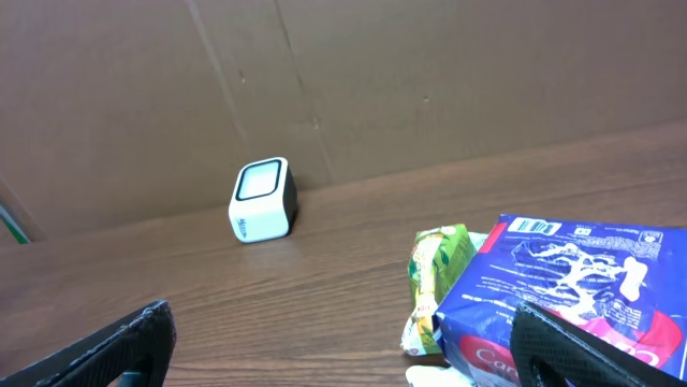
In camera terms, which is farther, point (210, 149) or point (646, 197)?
point (210, 149)

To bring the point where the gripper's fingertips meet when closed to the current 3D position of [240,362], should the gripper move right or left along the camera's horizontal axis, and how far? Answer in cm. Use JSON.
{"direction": "left", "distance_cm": 9.7}

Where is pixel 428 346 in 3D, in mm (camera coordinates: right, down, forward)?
(67, 117, 263)

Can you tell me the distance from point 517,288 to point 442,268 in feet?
0.301

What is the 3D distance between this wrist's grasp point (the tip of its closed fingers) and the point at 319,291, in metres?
0.317

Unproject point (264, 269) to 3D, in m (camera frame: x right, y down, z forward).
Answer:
(-0.103, 0.105, 0.473)

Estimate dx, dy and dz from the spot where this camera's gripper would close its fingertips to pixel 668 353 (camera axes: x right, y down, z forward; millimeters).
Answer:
(146, 37, 60)

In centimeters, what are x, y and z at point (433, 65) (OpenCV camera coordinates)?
(14.7, -20.2, 55.2)

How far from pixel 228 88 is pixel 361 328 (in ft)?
1.574

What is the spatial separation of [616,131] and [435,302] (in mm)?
492

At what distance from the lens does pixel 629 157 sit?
1.552 ft

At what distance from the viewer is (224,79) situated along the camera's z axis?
0.614 metres

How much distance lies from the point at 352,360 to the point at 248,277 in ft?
0.689

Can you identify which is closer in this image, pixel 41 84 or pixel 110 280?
pixel 110 280

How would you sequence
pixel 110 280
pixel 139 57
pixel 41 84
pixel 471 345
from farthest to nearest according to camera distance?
pixel 41 84
pixel 139 57
pixel 110 280
pixel 471 345

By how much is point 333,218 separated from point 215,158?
11.73 inches

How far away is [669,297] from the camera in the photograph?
0.570 feet

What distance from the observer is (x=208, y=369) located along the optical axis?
1.115 ft

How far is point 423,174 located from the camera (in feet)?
1.965

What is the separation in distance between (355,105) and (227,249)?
0.320 meters

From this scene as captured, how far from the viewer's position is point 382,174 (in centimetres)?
64.6

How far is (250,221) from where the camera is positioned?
1.744 feet

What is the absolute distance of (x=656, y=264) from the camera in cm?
19.1

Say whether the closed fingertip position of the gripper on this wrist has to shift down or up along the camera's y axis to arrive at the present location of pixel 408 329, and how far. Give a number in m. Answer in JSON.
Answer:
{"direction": "down", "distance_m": 0.076}

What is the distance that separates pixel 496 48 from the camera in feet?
1.729

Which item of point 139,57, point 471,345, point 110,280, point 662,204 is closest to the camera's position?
point 471,345

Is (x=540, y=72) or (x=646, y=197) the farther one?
(x=540, y=72)
